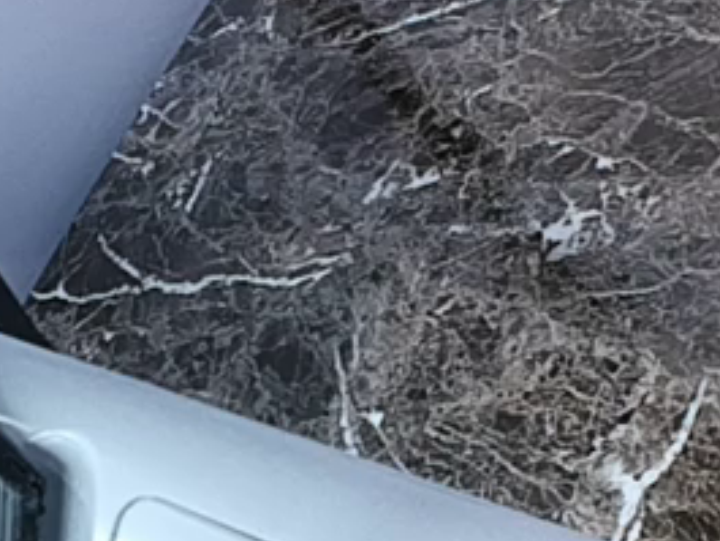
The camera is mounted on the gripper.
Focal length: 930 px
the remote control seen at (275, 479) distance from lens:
0.114m.
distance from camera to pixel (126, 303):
0.551m.
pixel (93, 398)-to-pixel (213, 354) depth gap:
0.346m.
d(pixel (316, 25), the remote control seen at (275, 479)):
0.510m.
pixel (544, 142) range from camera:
0.415m.
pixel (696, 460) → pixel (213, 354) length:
0.262m.
